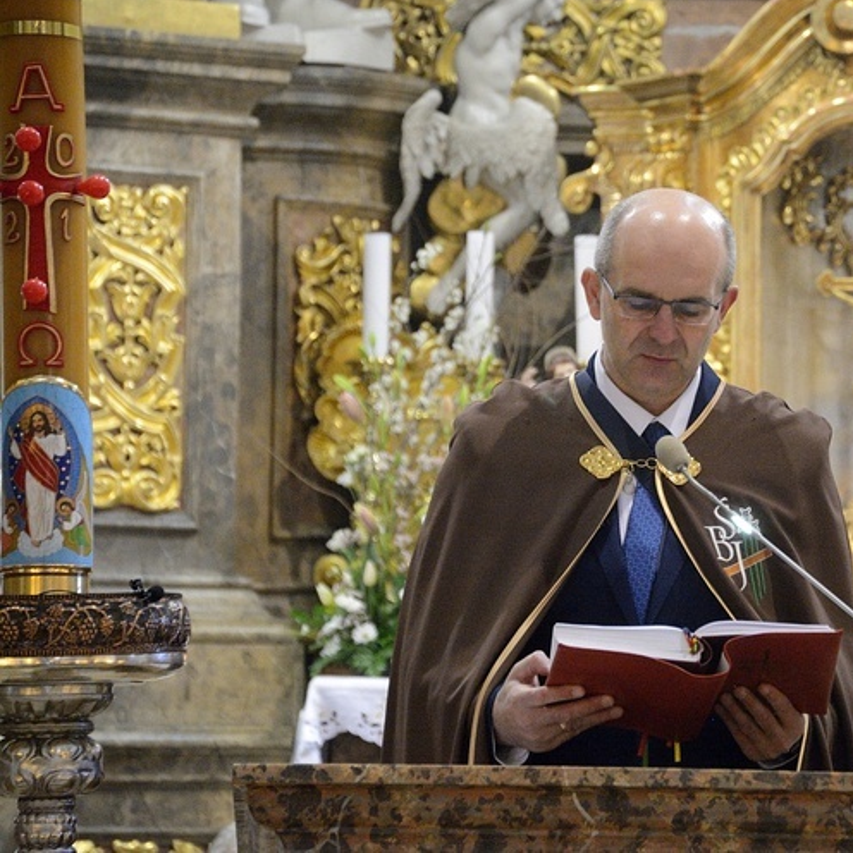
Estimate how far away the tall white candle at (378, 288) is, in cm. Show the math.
Opposite edges: (378, 231), (375, 359)
Actual span ≈ 40.3 cm
Apparent span = √((378 − 375)² + (359 − 231)²) = 128 px
Focal length ≈ 4770 px
Distance = focal length × actual span / apparent span = 4770 × 40.3 / 128 = 1501.8 cm
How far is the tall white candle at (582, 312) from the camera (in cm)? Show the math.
Opposite edges: (584, 233), (587, 361)
Actual span ≈ 39.7 cm
Apparent span = √((587 − 584)² + (361 − 233)²) = 128 px
Distance = focal length × actual span / apparent span = 4770 × 39.7 / 128 = 1479.4 cm
